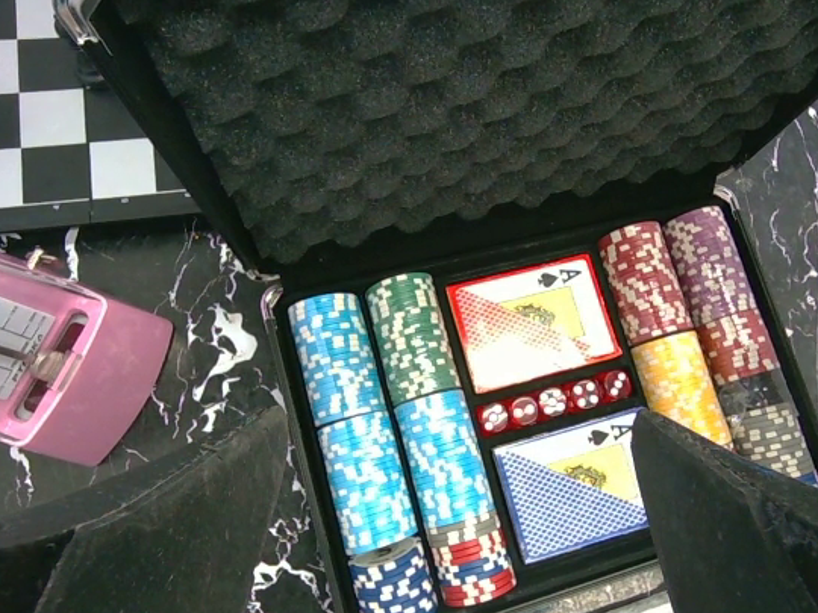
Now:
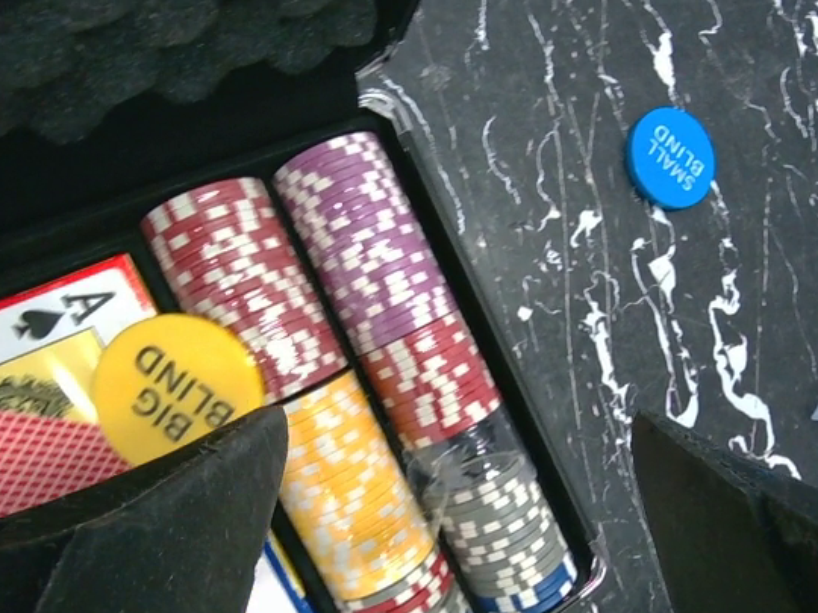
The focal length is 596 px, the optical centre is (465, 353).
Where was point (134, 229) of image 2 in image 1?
[592, 242]
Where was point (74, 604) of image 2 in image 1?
on the gripper
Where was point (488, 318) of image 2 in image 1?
[774, 318]
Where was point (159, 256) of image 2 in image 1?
[611, 255]
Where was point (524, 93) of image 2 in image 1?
[799, 198]
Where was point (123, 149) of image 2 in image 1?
[604, 202]
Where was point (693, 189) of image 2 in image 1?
out of view
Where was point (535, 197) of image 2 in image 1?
[801, 261]
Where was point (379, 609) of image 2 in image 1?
hidden
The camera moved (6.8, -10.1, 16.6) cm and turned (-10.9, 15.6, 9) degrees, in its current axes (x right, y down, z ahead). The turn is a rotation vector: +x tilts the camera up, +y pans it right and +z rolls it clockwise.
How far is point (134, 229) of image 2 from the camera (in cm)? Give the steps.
In image 1: (592, 242)
Lens distortion: small
Corrected for the turn = (592, 242) rotated by (10.9, -15.6, -9) degrees = (402, 115)
Disparity in x = 402 - 134 = 268 px
Pixels from centre = 402 - 465 = -63 px
Depth = (focal length * move right - pixels from centre * move ahead) / disparity = (596 * 6.8 - (-63) * 16.6) / 268 = (4052.8 - (-1045.8)) / 268 = 5098.6 / 268 = 19.0 cm
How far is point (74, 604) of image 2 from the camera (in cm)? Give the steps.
In image 1: it moves with the camera, so can't triangulate
Depth by eye: about 6.9 cm
